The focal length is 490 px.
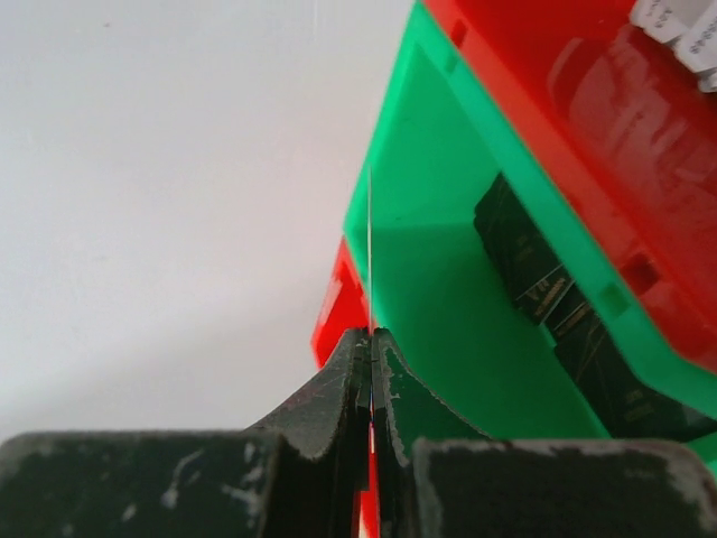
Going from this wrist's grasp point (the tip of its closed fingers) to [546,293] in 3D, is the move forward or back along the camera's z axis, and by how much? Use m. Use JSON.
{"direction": "forward", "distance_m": 0.060}

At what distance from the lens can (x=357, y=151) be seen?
35.0 cm

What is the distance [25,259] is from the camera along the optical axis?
32.5 centimetres

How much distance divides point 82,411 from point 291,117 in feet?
1.116

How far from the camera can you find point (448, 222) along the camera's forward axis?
25.2 centimetres

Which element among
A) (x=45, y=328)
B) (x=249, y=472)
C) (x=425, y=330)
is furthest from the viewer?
(x=45, y=328)

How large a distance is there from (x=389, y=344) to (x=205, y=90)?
226 millimetres

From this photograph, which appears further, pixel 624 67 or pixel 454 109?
pixel 454 109

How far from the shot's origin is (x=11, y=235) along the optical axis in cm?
31.0

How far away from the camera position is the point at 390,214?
0.777 ft

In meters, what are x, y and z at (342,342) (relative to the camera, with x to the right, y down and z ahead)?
(-0.004, 0.019, 0.128)

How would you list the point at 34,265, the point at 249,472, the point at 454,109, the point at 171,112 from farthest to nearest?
the point at 34,265 → the point at 171,112 → the point at 454,109 → the point at 249,472

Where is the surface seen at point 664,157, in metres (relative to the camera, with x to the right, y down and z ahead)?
(0.078, -0.029, 0.119)

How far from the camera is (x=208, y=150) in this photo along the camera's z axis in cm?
31.3

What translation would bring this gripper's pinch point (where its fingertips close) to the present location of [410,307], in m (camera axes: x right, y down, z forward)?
(0.020, -0.004, 0.074)

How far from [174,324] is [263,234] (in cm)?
11.5

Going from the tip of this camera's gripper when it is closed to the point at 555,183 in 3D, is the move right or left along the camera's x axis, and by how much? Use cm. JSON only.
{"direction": "right", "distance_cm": 4.2}

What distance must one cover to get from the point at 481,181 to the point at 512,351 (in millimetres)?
82

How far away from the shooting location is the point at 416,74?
17.5 centimetres

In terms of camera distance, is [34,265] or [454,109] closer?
[454,109]

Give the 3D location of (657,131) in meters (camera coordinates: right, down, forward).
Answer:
(0.080, -0.037, 0.125)

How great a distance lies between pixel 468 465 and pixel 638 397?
0.177m

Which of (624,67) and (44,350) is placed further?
(44,350)

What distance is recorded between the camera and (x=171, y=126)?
295mm

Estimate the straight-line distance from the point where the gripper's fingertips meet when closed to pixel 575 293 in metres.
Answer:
0.096

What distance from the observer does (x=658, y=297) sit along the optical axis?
0.089 m

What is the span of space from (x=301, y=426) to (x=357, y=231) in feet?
0.548
